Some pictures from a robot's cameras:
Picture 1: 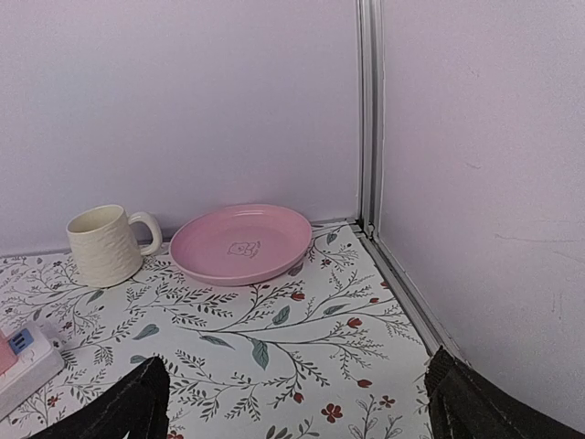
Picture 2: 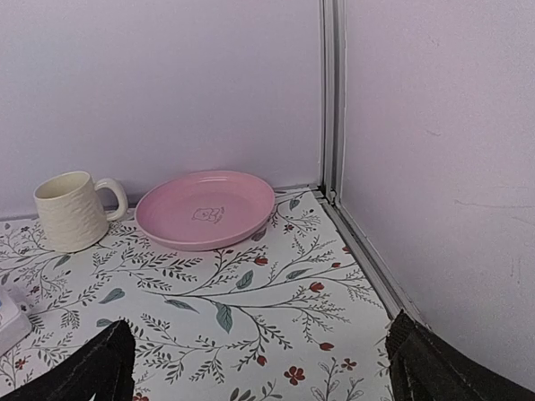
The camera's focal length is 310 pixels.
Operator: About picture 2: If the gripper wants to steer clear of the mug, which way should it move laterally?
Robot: right
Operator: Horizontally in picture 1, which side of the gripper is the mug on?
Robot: left
